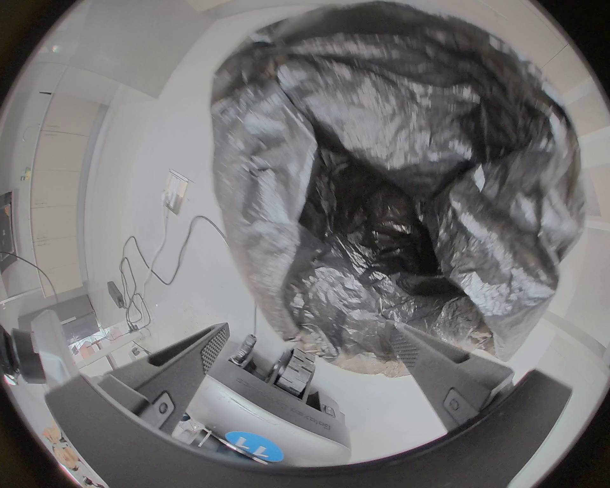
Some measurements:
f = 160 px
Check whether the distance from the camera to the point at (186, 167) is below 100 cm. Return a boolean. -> True
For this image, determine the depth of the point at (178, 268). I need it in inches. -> 17.9 in.
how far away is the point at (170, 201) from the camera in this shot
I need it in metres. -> 0.428 m.
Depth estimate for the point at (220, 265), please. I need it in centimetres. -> 40.4 cm.
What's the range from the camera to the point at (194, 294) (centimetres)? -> 44.8 cm.
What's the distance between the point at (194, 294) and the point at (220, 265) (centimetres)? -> 16.7 cm.
